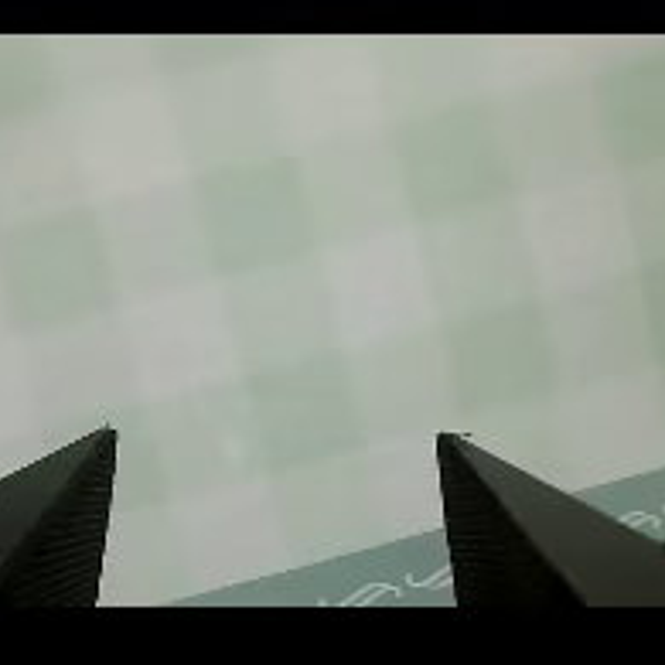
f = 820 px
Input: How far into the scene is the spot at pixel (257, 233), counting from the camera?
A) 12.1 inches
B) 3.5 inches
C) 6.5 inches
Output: A) 12.1 inches
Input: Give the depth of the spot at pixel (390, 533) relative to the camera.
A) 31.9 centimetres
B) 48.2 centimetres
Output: A) 31.9 centimetres
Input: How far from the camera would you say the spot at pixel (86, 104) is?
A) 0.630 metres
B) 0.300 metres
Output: B) 0.300 metres
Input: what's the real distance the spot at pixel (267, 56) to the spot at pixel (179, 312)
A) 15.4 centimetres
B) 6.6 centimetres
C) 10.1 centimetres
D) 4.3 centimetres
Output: C) 10.1 centimetres
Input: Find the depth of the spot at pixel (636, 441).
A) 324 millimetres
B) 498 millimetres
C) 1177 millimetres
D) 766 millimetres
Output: A) 324 millimetres
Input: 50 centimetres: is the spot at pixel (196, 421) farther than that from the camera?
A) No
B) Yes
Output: A) No
